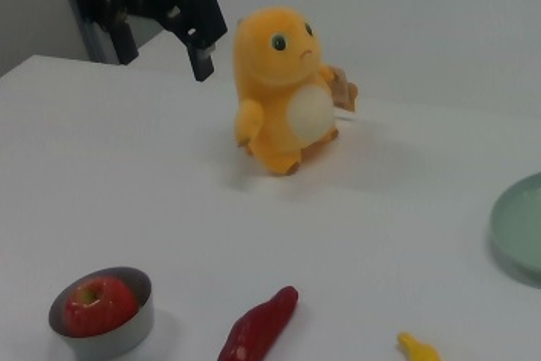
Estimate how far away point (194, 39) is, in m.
0.848
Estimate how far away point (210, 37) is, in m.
0.837
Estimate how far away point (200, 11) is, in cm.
82.3
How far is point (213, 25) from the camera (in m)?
0.850
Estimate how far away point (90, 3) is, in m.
0.880
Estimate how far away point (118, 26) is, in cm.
89.7
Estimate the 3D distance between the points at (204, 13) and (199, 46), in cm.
4.0
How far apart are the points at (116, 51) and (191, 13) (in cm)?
12.6
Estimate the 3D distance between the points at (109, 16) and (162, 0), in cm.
7.0
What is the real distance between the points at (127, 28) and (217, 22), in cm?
11.9
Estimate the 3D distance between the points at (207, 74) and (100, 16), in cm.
12.3
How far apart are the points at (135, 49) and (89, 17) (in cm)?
5.5
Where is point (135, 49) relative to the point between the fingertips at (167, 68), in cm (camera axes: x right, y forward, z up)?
-3.7, 1.8, 2.0
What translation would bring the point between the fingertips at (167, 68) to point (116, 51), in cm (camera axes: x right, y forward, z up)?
-4.9, 0.1, 1.6
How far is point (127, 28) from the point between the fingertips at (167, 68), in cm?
5.6
